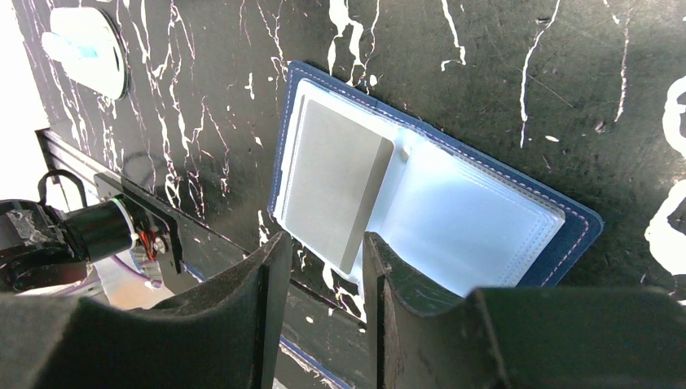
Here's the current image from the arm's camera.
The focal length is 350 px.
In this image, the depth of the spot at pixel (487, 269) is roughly 14.4 centimeters.
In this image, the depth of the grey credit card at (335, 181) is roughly 18.5 centimeters.
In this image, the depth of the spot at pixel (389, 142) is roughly 15.8 centimeters.
